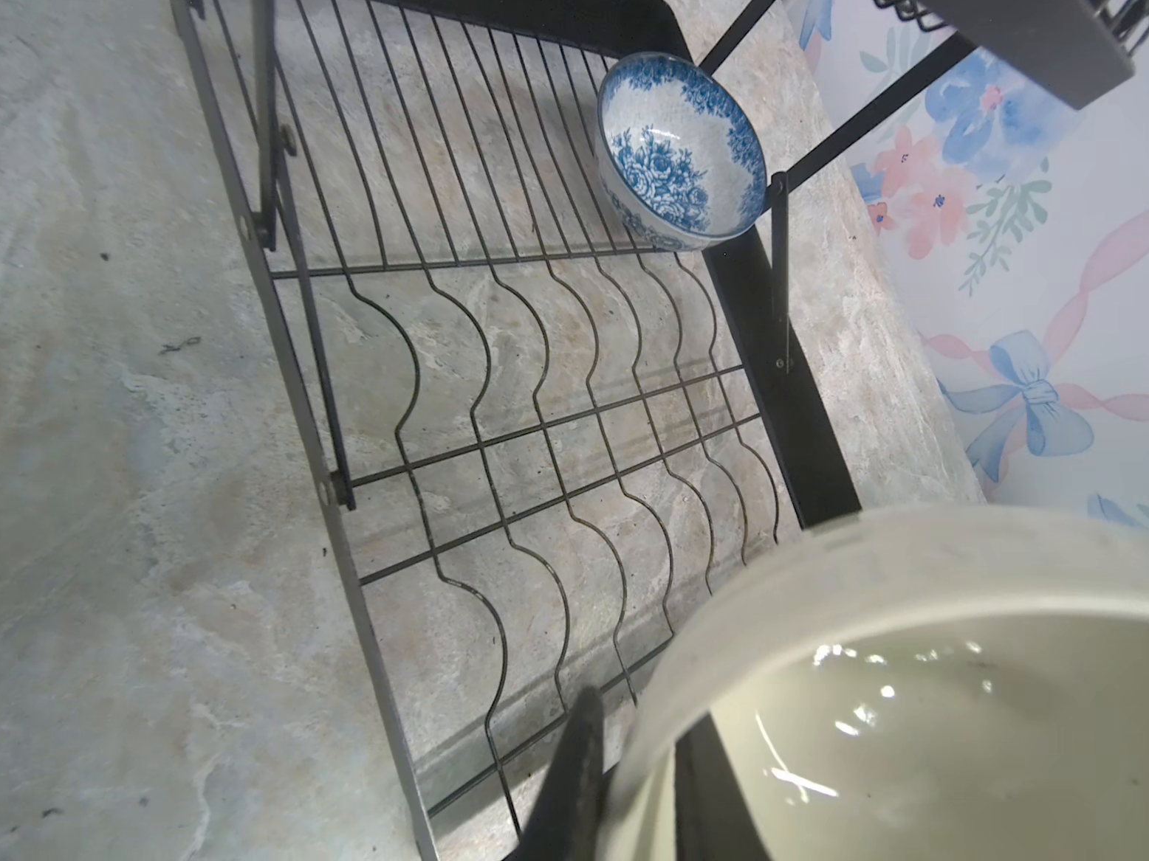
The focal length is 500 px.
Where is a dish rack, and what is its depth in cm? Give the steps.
Pixel: (560, 413)
Opposite edges: (297, 426), (786, 282)
Span in the image = √((786 - 297)² + (426 - 282)²) = 510 px
True span ≈ 28.5 cm
Depth = focal length · true span / span in the image = 500 · 28.5 / 510 = 27.9 cm
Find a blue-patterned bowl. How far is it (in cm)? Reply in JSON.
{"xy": [678, 143], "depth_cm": 34.3}
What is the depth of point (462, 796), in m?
0.222
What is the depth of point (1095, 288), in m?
0.511
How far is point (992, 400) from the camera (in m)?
0.605
